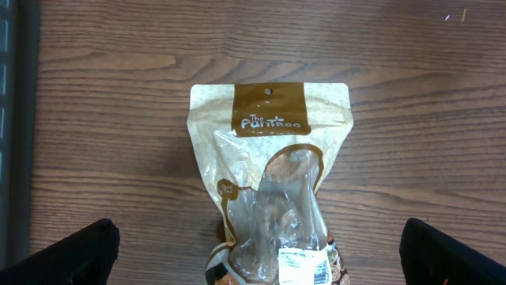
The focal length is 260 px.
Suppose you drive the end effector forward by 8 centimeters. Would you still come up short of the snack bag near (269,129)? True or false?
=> True
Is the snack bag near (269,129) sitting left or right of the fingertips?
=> right
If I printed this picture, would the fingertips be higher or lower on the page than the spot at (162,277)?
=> Higher
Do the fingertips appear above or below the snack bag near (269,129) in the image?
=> Below
